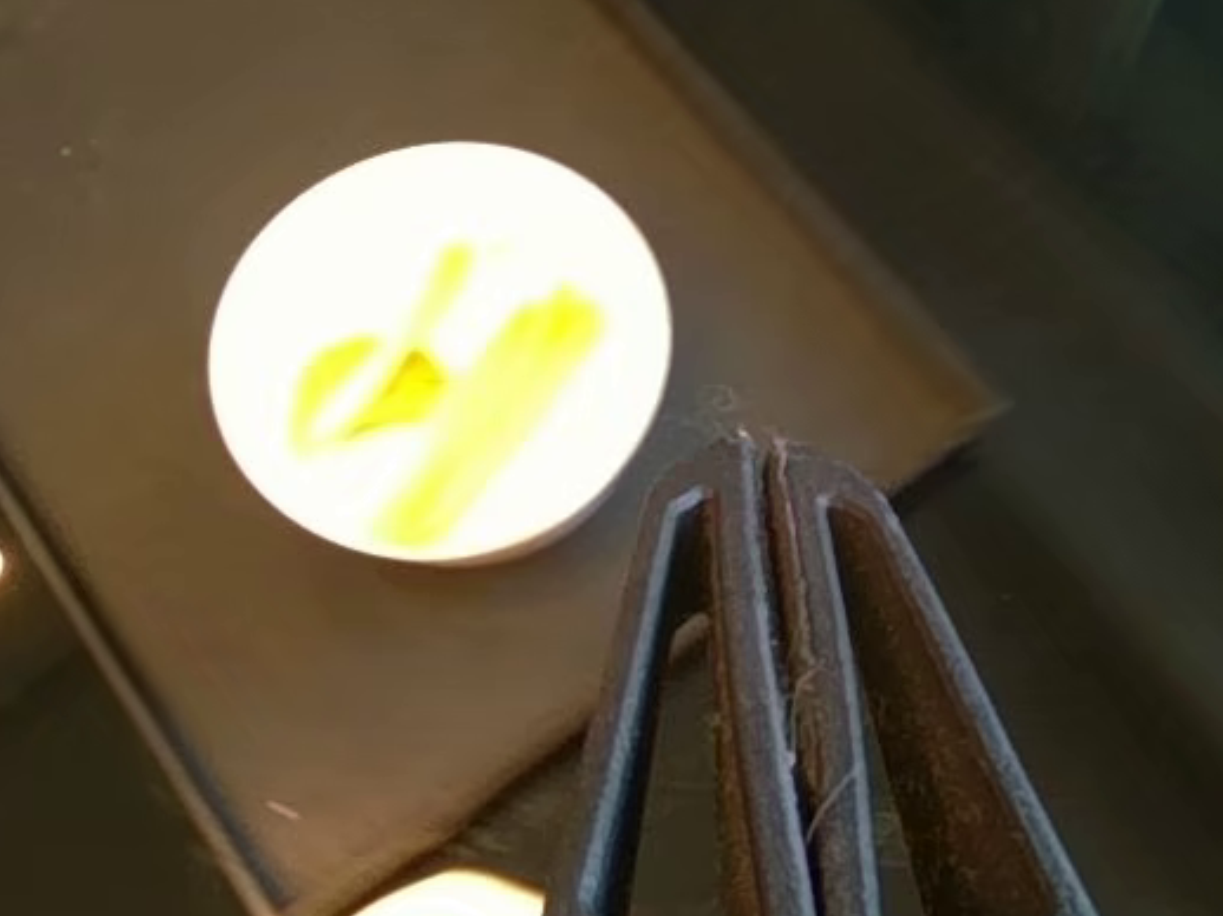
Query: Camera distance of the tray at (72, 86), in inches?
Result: around 19.6 in
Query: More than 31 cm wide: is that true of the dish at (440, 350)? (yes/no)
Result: no
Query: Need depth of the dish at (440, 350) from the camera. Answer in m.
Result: around 0.455 m
